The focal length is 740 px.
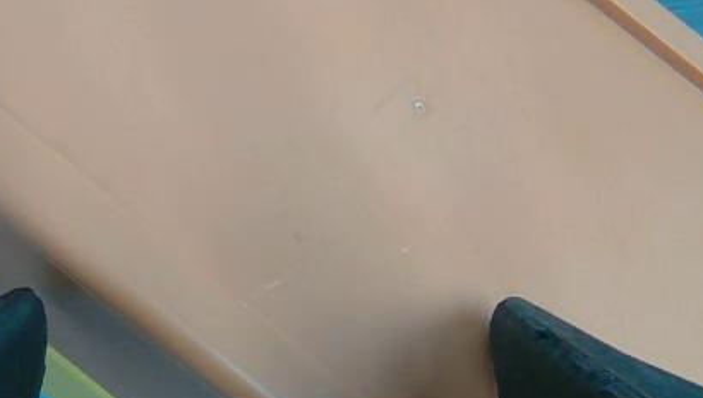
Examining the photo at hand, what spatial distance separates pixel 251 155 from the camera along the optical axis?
0.146 meters

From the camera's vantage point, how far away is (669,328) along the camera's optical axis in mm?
172

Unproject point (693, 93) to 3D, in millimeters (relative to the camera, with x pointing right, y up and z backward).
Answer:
(89, 27, -204)

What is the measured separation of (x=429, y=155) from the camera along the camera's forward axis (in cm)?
16.5

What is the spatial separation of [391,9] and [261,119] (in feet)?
0.156

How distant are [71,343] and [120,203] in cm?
5.0

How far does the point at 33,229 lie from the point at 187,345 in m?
0.033

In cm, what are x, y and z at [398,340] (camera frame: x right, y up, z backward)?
(0.9, -2.7, -14.3)

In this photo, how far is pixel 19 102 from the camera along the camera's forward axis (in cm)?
13.2

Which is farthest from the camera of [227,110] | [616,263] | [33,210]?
[616,263]

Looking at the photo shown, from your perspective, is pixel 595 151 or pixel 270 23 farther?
pixel 595 151

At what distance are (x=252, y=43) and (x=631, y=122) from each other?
0.098 meters

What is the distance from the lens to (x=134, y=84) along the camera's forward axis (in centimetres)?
14.3

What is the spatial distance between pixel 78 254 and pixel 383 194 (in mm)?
63

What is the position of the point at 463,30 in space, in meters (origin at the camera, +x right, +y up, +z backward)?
(0.026, 0.040, -0.183)

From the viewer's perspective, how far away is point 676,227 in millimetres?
185

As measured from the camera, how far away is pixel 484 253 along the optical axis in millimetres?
160

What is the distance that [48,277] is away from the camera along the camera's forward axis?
0.433ft

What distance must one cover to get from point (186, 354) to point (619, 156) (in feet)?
0.385

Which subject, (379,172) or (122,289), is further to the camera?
(379,172)

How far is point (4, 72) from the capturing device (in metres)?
0.133

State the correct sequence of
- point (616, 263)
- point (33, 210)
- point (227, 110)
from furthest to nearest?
point (616, 263)
point (227, 110)
point (33, 210)

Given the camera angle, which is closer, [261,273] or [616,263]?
[261,273]
